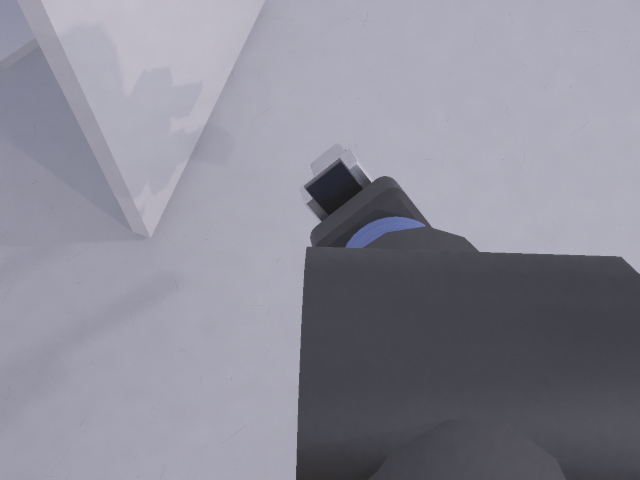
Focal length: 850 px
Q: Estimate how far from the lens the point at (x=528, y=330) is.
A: Around 240 millimeters
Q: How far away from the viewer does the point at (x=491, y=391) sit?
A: Around 234 millimeters
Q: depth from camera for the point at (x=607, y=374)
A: Around 236 millimeters
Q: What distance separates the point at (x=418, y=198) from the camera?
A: Around 636 millimeters
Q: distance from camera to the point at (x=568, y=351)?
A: Around 238 millimeters
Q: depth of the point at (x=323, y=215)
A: Around 422 millimeters
